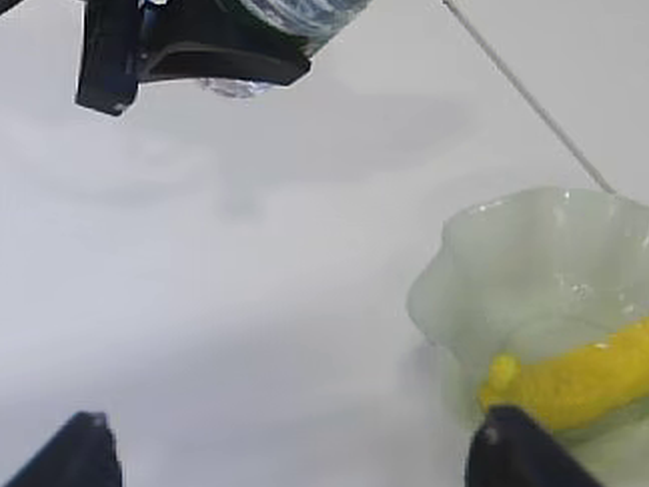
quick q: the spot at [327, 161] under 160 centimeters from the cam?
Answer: Yes.
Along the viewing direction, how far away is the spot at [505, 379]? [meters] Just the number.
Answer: 0.509
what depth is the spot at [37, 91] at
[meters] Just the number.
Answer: 0.753
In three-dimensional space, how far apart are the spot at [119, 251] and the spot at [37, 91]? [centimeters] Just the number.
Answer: 17.9
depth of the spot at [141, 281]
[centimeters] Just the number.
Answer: 63.9
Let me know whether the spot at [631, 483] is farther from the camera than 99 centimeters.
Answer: No.
